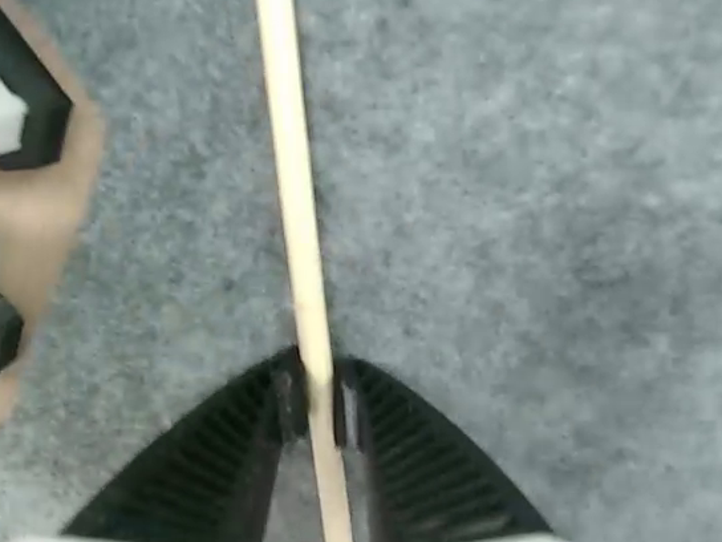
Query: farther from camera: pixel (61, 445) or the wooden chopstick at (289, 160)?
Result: pixel (61, 445)
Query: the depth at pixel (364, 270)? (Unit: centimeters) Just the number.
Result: 13.3
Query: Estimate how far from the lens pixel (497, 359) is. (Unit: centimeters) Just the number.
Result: 13.8
